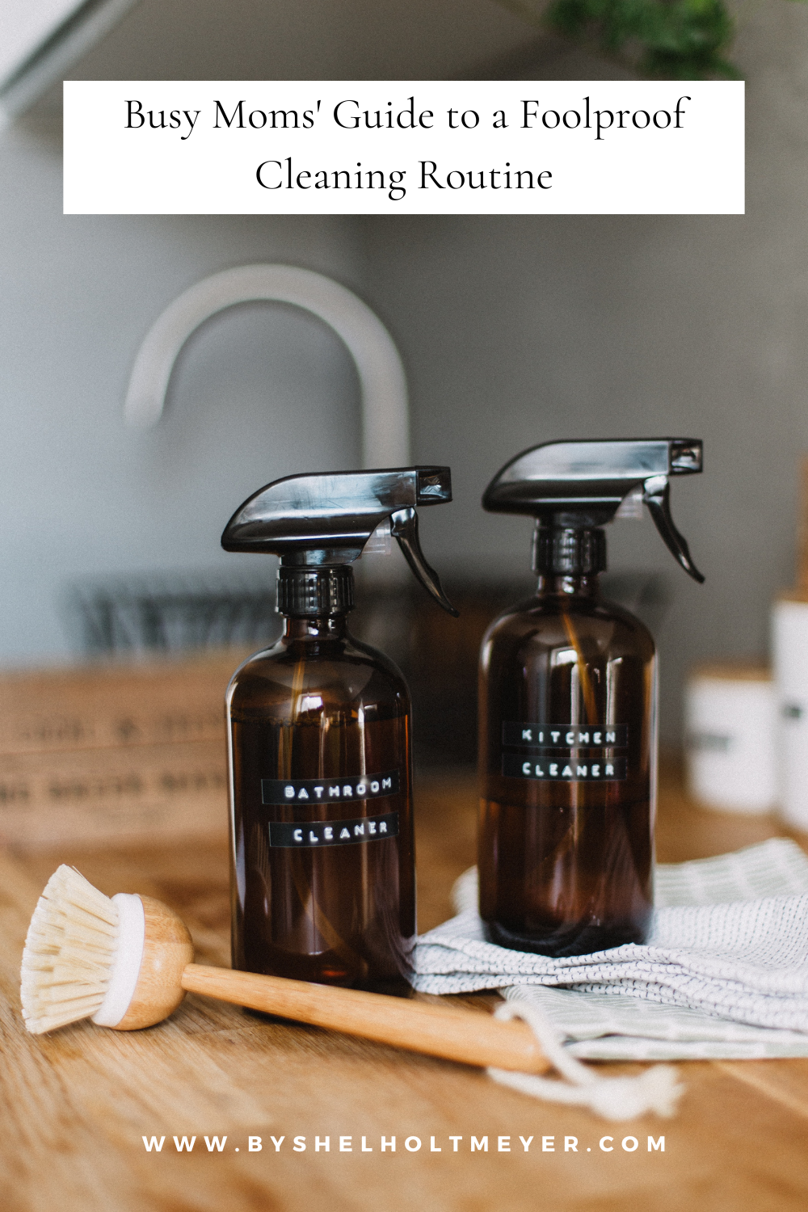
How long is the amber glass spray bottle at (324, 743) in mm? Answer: It's about 203 millimeters long.
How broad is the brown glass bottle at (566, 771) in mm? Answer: Probably around 73 millimeters.
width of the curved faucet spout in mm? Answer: I'd put it at 150 millimeters.
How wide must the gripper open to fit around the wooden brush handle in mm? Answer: I'd say 15 millimeters.
